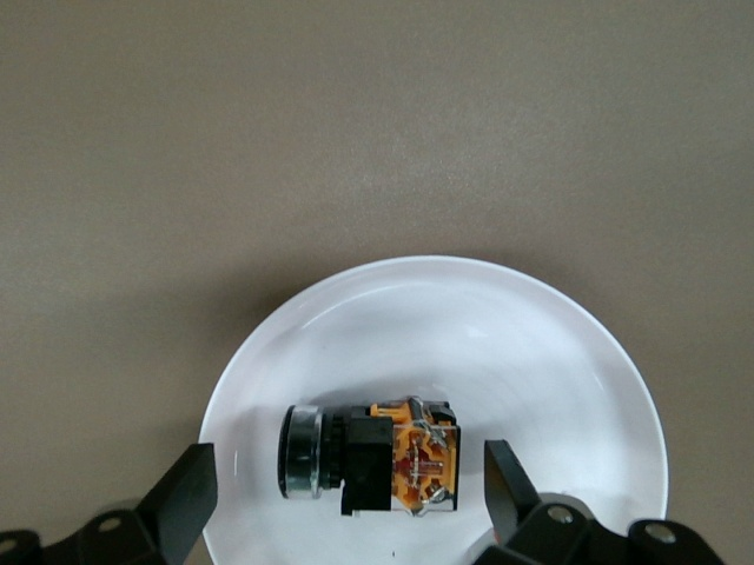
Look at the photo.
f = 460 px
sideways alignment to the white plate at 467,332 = Right by 2 inches.
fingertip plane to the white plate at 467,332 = 1 inch.
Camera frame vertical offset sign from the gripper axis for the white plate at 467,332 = Up.
